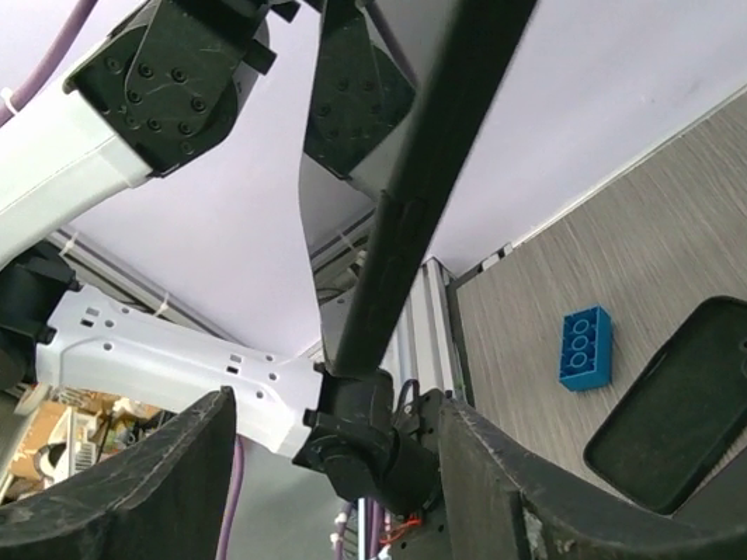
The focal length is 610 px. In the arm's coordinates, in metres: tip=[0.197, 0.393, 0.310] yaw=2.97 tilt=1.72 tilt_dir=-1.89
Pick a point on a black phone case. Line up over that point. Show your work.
Black phone case: pixel (695, 396)
Spot straight below the gripper: below the image
Error right in the image ≈ 0.054 m
Error up in the image ≈ 0.180 m
Image right, in the arm's axes = (cos(yaw), sin(yaw)) = (cos(2.97), sin(2.97)) = (-0.985, 0.171)
Image up, in the arm's axes = (-sin(yaw), cos(yaw)) = (-0.171, -0.985)
Move = error right × image right + error up × image up = 0.054 × (-0.985, 0.171) + 0.180 × (-0.171, -0.985) = (-0.084, -0.168) m
Goal = tip + move = (0.197, 0.393) + (-0.084, -0.168) = (0.113, 0.225) m
Distance to move = √((-0.084)² + (-0.168)²) = 0.188 m
Lined up to begin with (within 0.02 m)? 0.188 ≥ 0.02, so no
